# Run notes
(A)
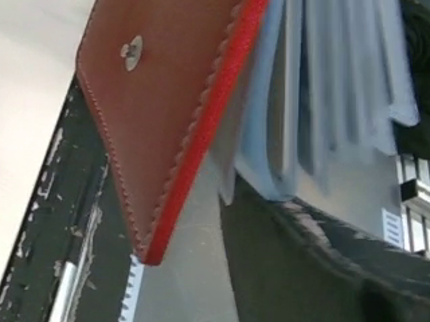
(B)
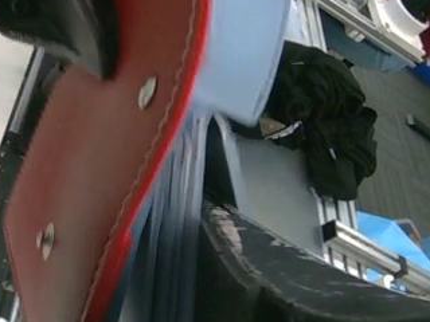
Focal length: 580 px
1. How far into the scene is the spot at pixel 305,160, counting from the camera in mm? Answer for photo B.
The distance between the camera and the spot at pixel 305,160 comes out to 1025 millimetres.
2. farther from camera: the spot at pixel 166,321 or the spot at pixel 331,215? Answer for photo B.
Measured from the camera, the farther of the spot at pixel 166,321 and the spot at pixel 331,215 is the spot at pixel 331,215.
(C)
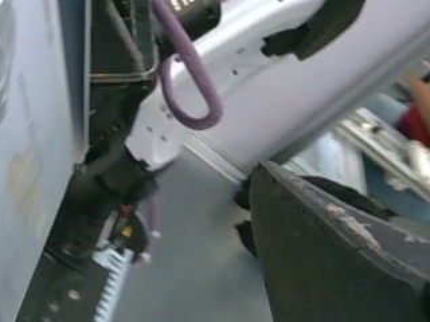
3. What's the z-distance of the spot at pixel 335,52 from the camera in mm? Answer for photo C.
The distance from the camera to the spot at pixel 335,52 is 909 millimetres.
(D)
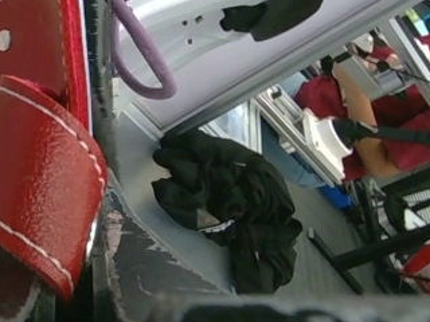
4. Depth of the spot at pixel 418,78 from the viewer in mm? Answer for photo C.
Looking through the camera, the spot at pixel 418,78 is about 1077 millimetres away.
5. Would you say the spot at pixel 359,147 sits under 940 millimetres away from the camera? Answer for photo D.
No.
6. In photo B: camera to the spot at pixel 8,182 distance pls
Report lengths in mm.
The distance from the camera to the spot at pixel 8,182 is 608 millimetres.
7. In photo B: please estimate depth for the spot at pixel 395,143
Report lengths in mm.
From where the picture was taken, the spot at pixel 395,143 is about 3421 millimetres away.
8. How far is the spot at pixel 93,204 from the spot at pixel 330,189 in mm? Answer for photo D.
The actual distance between the spot at pixel 93,204 and the spot at pixel 330,189 is close to 4702 millimetres.
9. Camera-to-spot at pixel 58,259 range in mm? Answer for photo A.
The photo places the spot at pixel 58,259 at a depth of 531 millimetres.
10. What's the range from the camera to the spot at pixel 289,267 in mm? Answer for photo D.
From where the picture was taken, the spot at pixel 289,267 is about 1102 millimetres away.
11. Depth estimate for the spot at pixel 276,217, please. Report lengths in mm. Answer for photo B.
The camera is separated from the spot at pixel 276,217 by 895 millimetres.
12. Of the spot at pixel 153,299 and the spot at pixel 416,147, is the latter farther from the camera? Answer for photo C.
Yes.
